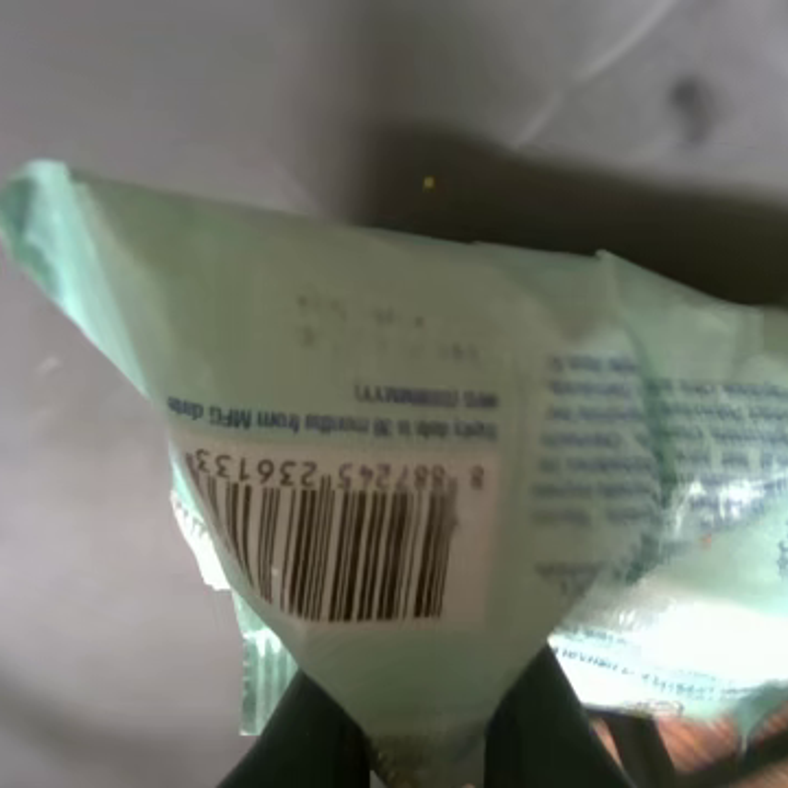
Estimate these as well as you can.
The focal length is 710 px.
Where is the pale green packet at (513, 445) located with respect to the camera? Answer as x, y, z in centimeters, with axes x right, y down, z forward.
(1.1, 0.5, 7.8)

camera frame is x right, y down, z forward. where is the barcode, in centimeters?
(-0.8, 1.5, 7.0)

